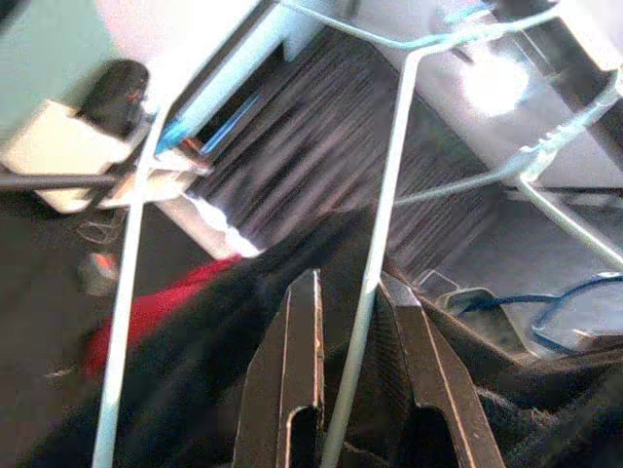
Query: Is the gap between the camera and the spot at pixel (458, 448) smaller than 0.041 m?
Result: No.
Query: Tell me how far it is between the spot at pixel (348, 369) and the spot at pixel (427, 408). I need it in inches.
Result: 1.1 in.
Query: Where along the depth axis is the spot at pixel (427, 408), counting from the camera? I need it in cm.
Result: 6.5 cm.
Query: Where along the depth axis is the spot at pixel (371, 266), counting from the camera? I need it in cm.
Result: 10.1 cm.
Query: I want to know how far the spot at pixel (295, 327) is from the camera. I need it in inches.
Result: 3.2 in.
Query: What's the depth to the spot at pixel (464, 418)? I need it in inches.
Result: 2.5 in.
